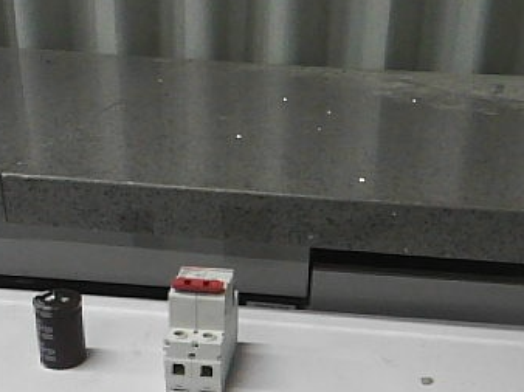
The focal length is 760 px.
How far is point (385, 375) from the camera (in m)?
0.518
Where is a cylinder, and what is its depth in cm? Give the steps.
Location: (56, 306)
Edges: (55, 289), (65, 367)
Size in the image = √((65 - 55)² + (367 - 289)²) = 79 px
Physical size ≈ 5.3 cm
Distance = focal length × physical size / size in the image = 760 × 5.3 / 79 = 51.0 cm
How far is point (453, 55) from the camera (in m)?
1.107
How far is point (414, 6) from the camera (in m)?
1.100
